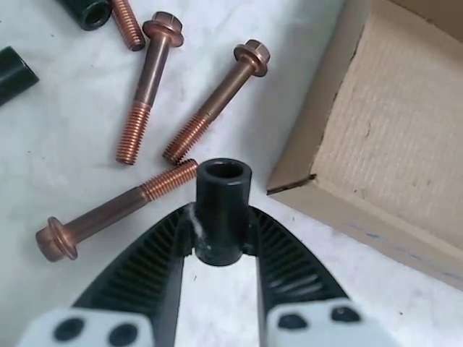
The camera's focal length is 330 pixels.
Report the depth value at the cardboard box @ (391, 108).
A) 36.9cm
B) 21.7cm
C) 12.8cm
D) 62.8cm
B) 21.7cm
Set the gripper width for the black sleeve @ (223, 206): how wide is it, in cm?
2.2cm
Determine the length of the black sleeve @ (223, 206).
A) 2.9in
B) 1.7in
B) 1.7in
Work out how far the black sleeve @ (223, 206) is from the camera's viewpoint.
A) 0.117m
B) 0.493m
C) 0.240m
A) 0.117m
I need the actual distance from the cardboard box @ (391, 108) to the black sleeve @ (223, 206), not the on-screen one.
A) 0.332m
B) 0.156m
B) 0.156m
